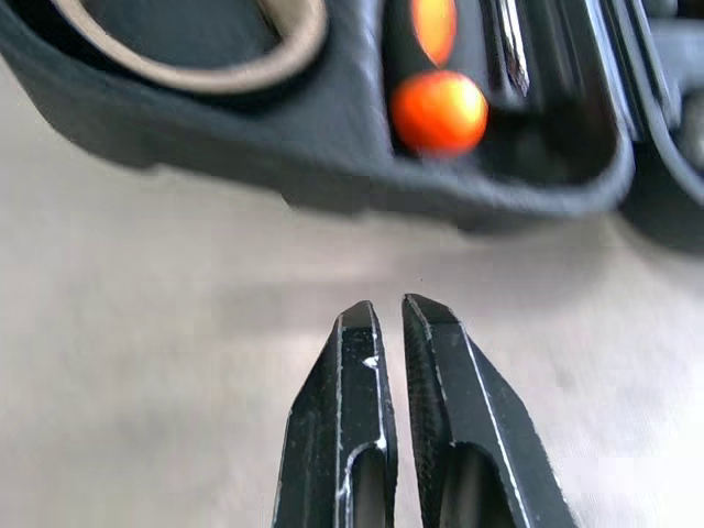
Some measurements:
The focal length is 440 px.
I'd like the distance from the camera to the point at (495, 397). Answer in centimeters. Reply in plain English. Along the camera's viewing axis, the point at (495, 397) is 6.4 cm out.
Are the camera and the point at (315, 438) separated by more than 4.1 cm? Yes
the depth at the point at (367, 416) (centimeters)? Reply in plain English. In camera coordinates, the point at (367, 416) has a depth of 6.0 cm.
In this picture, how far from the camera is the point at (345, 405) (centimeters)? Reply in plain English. From where the picture was taken, the point at (345, 405) is about 6.2 cm away.
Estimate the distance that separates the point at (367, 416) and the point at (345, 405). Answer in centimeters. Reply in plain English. A straight line from the point at (367, 416) to the point at (345, 405) would be 0.3 cm long.
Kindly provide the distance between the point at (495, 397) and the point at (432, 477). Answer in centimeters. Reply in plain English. Going straight from the point at (495, 397) to the point at (432, 477) covers 1.5 cm.
